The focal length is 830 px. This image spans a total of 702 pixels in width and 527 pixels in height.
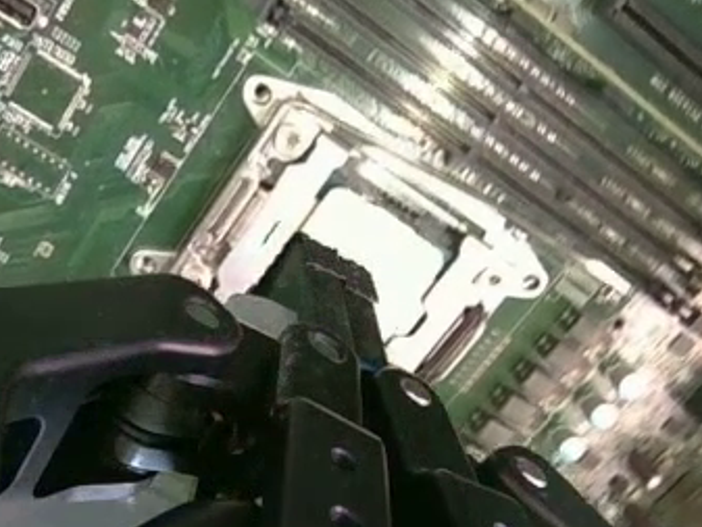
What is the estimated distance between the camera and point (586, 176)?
23.6 cm

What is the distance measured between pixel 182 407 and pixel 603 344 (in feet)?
0.585

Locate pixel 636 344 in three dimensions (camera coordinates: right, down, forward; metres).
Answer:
(0.086, 0.025, 0.260)

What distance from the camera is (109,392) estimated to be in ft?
0.346

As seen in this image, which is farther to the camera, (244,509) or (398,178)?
(398,178)

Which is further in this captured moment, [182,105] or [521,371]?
[521,371]

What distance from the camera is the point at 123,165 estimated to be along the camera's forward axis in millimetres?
217

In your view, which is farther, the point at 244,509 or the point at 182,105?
the point at 182,105

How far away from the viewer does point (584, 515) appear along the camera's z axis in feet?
0.391

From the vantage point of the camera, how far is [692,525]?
267mm

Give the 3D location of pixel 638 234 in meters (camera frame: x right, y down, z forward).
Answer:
(0.080, -0.008, 0.243)

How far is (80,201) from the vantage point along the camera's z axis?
8.61 inches

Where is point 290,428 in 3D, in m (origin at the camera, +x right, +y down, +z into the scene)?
(-0.007, 0.019, 0.096)

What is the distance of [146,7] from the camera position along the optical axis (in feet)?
0.671

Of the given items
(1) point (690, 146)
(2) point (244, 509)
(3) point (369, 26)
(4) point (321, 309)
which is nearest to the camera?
(2) point (244, 509)

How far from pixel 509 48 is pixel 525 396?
0.335 feet

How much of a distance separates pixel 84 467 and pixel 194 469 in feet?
0.055

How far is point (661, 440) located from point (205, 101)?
180 mm

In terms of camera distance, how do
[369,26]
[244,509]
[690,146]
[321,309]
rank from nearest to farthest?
[244,509]
[321,309]
[369,26]
[690,146]

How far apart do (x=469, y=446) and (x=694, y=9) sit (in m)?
0.135

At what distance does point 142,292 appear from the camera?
0.361ft

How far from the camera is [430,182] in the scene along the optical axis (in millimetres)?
230

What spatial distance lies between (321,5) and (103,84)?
58mm
